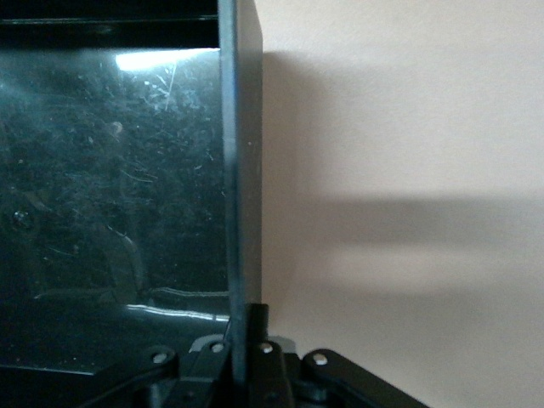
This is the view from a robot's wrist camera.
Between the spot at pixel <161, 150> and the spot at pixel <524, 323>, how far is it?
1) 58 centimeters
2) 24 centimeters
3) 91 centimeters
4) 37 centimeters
2) 24 centimeters

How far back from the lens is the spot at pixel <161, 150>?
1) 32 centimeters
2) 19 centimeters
2) 19 centimeters

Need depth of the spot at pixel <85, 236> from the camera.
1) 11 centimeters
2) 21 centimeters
2) 21 centimeters

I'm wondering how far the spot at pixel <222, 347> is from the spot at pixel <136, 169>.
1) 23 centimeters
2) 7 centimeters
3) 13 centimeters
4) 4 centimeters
3) 13 centimeters

